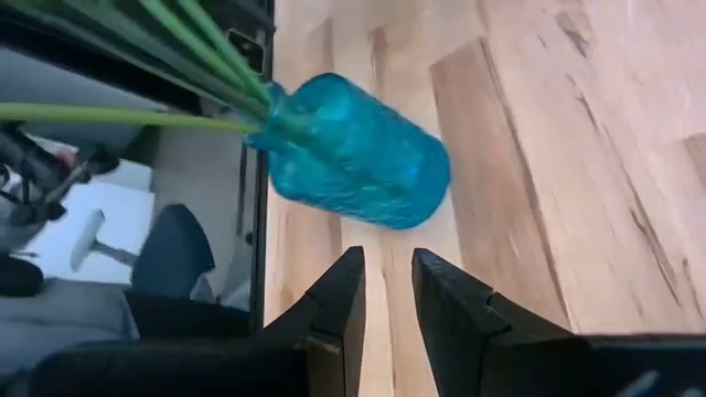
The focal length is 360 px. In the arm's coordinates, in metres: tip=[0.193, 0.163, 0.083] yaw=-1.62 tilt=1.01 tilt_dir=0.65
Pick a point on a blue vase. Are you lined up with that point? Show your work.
Blue vase: at (353, 156)
Going straight down, the gripper lands at: (518, 284)
Gap right in the image ≈ -0.036 m
Gap up in the image ≈ 0.053 m
Image right, in the arm's axes = (cos(yaw), sin(yaw)) = (cos(-1.62), sin(-1.62)) = (-0.049, -0.999)
Image up, in the arm's axes = (-sin(yaw), cos(yaw)) = (0.999, -0.049)
Move = gap right × image right + gap up × image up = -0.036 × (-0.049, -0.999) + 0.053 × (0.999, -0.049) = (0.055, 0.033) m
Target = tip + move = (0.193, 0.163) + (0.055, 0.033) = (0.248, 0.196) m
Distance to move = √(0.055² + 0.033²) = 0.064 m
Lined up (within 0.02 m)? 0.064 ≥ 0.02, so no
